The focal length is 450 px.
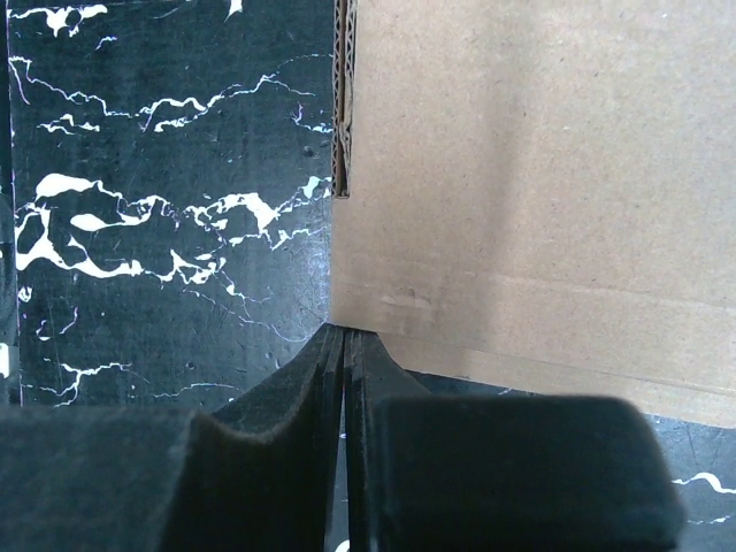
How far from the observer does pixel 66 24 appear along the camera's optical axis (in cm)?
17.3

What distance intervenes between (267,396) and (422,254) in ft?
0.184

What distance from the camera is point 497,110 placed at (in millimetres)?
106

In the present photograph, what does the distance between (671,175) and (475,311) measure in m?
0.056

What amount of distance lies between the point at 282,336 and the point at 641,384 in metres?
0.115

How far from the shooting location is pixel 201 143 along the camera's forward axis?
0.546 ft

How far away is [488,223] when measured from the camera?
0.375 feet

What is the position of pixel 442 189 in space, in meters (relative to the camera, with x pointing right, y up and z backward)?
(0.018, 0.023, -0.113)

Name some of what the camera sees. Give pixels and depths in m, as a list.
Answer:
- box (529, 174): 0.109 m

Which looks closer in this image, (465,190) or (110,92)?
(465,190)

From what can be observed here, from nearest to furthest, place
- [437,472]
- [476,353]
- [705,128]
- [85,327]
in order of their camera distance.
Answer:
[437,472]
[705,128]
[476,353]
[85,327]

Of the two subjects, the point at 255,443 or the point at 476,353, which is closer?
the point at 255,443

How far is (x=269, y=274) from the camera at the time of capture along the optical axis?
16.5cm

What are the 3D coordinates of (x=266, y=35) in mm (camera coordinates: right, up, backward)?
(-36, 87, -159)

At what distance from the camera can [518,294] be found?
119 millimetres

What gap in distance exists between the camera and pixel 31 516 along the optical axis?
0.029 metres

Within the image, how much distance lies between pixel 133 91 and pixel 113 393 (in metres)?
0.119

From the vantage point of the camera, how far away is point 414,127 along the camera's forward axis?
110 mm
